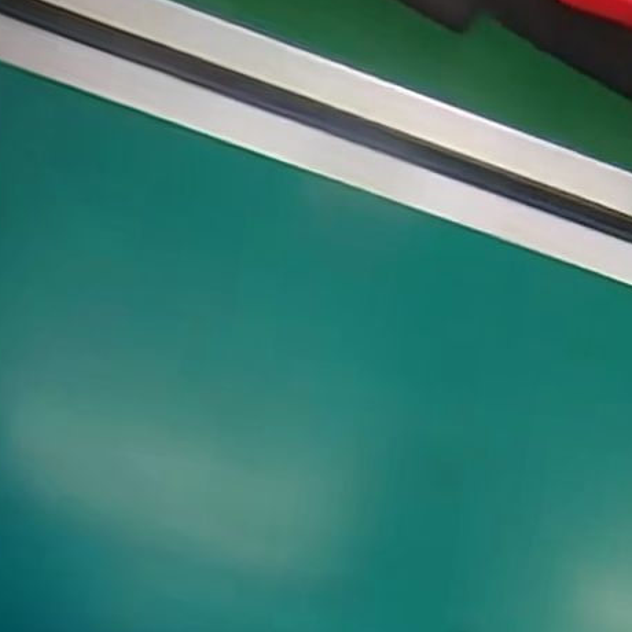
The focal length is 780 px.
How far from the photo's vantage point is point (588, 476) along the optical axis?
1.612 ft

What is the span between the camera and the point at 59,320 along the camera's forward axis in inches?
17.17

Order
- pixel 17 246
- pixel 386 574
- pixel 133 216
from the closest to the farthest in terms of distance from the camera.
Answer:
pixel 17 246
pixel 133 216
pixel 386 574

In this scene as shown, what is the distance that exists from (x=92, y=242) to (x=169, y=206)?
4.8 centimetres

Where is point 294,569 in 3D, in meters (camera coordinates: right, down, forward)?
(-0.015, 0.163, 0.494)

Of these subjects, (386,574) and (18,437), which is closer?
(18,437)

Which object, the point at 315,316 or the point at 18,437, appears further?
the point at 315,316

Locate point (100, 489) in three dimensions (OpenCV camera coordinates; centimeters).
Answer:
(-11.5, 9.8, 45.0)

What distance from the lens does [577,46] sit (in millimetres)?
299

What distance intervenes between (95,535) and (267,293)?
0.562ft

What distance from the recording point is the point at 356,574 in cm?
50.3

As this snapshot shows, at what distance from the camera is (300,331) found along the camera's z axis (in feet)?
1.690

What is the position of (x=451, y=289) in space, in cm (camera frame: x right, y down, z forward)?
(9.0, -1.7, 52.4)

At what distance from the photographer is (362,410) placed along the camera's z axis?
1.714 feet

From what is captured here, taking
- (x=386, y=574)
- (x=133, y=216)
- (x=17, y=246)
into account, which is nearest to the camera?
(x=17, y=246)

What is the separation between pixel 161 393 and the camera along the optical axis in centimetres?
47.5

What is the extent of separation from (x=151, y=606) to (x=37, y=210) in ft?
0.711

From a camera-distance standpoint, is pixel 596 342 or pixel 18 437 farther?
pixel 596 342

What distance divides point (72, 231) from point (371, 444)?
214 mm

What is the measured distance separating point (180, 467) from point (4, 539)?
0.333 feet

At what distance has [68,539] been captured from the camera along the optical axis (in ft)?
1.427

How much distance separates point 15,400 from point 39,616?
0.363ft

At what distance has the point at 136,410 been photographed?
1.526 feet
